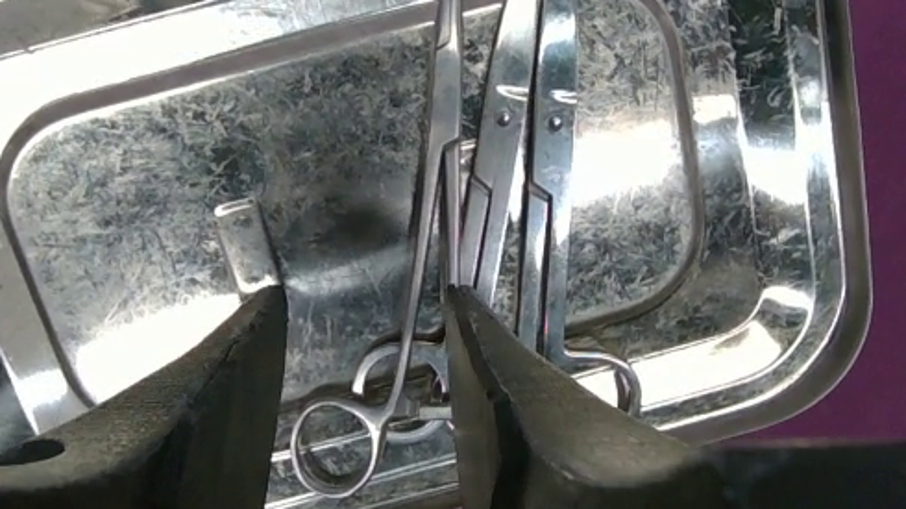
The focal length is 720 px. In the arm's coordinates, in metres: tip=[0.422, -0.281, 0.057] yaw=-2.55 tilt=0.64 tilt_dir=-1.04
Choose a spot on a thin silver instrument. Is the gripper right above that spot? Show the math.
Thin silver instrument: pixel (439, 178)
Spot straight below the gripper: (367, 244)
Offset right in the image ≈ 0.018 m
Offset up in the image ≈ 0.017 m
Image right, in the arm's axes = (cos(yaw), sin(yaw)) = (cos(-2.55), sin(-2.55)) = (-0.830, -0.558)
Image up, in the arm's axes = (-sin(yaw), cos(yaw)) = (0.558, -0.830)
Move = offset right × image right + offset up × image up = 0.018 × (-0.830, -0.558) + 0.017 × (0.558, -0.830) = (-0.005, -0.024) m
Goal = tip + move = (0.422, -0.281) + (-0.005, -0.024) = (0.417, -0.305) m
Distance to move = √((-0.005)² + (-0.024)²) = 0.025 m
Lined up (within 0.02 m)? 0.025 ≥ 0.02, so no
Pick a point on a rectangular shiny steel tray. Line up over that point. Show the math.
Rectangular shiny steel tray: pixel (39, 110)
Spot straight below the gripper: (367, 244)
Offset right in the image ≈ -0.078 m
Offset up in the image ≈ 0.033 m
Image right, in the arm's axes = (cos(yaw), sin(yaw)) = (cos(-2.55), sin(-2.55)) = (-0.830, -0.558)
Image up, in the arm's axes = (-sin(yaw), cos(yaw)) = (0.558, -0.830)
Move = offset right × image right + offset up × image up = -0.078 × (-0.830, -0.558) + 0.033 × (0.558, -0.830) = (0.083, 0.016) m
Goal = tip + move = (0.422, -0.281) + (0.083, 0.016) = (0.505, -0.265) m
Distance to move = √(0.083² + 0.016²) = 0.085 m
Lined up before moving (within 0.02 m)? 0.085 ≥ 0.02, so no
